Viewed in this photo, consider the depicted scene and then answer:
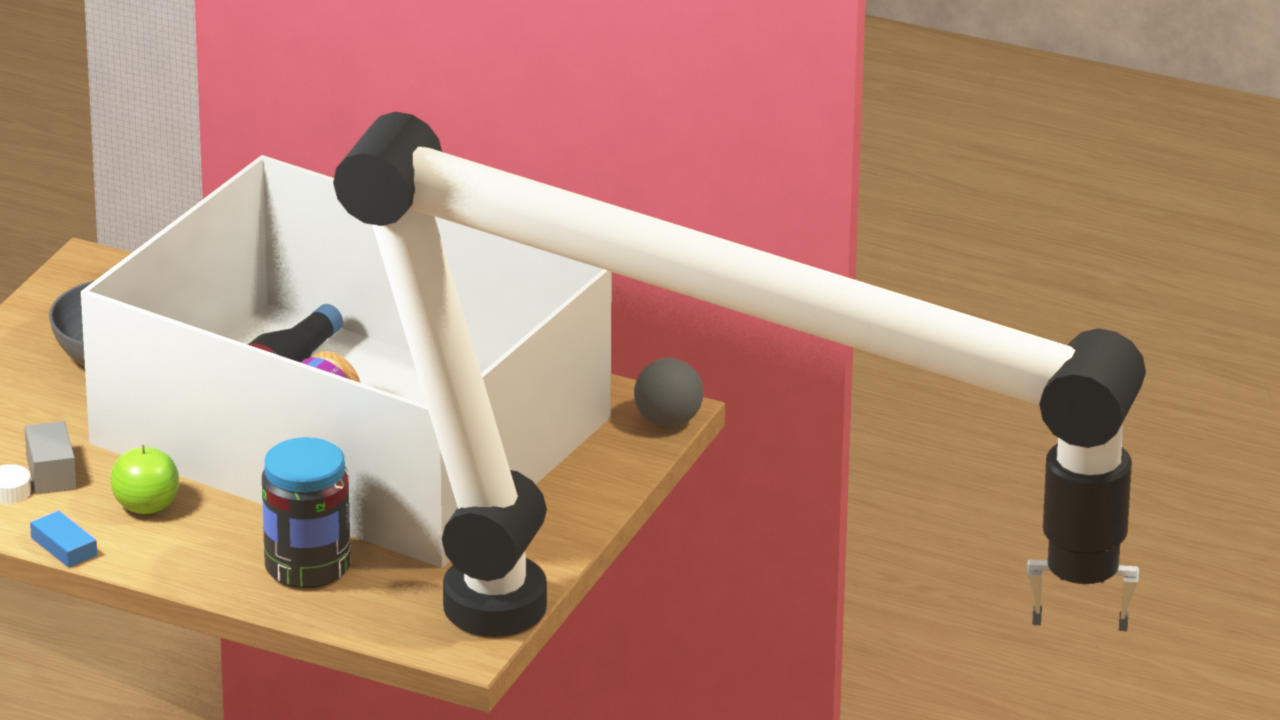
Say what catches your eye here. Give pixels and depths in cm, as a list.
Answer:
- jar (306, 512): 485.7 cm

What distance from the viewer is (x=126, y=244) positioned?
6567 mm

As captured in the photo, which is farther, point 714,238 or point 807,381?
point 807,381

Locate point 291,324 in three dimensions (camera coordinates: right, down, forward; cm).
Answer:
(-34.4, -3.5, 528.9)

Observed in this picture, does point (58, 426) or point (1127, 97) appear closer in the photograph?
point (58, 426)

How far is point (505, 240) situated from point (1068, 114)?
231.2 cm

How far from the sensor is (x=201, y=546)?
16.289 feet

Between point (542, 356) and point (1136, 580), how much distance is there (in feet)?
2.187

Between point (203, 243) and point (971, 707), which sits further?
point (971, 707)

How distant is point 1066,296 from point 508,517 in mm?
2223

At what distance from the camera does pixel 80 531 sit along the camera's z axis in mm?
4950

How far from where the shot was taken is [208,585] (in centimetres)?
491.2

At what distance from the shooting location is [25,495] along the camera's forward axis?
5027 millimetres

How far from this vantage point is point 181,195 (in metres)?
6.490

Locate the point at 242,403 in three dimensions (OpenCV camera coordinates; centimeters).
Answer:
(-37.0, 4.0, 497.6)

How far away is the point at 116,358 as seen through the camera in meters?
5.036

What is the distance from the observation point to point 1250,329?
6838mm

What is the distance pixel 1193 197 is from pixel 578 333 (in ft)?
7.308
